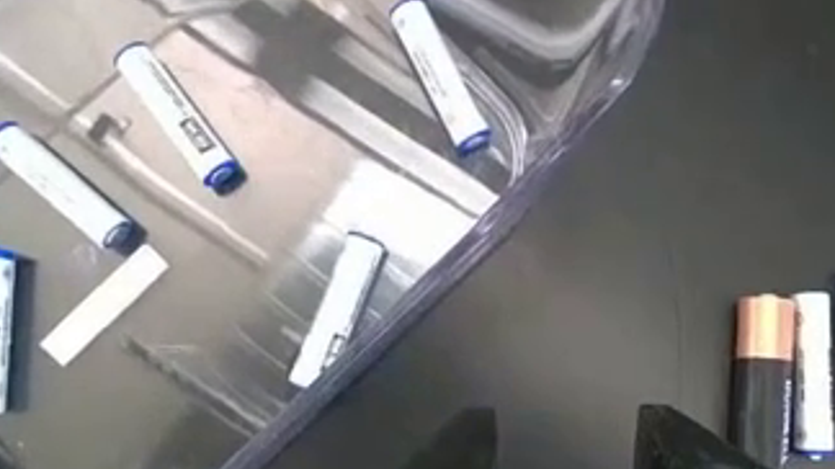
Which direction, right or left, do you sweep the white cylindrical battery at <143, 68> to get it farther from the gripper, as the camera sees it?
Left
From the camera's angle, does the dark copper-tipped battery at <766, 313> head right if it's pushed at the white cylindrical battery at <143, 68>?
No
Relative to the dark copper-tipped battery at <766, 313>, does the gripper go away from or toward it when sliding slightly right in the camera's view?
Toward
